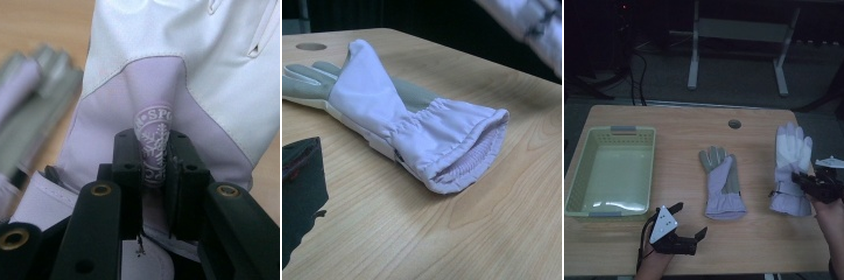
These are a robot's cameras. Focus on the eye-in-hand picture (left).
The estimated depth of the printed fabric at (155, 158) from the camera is 0.088 meters.
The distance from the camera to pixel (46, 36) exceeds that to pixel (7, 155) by 0.144 meters.
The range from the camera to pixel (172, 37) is 0.099 meters.
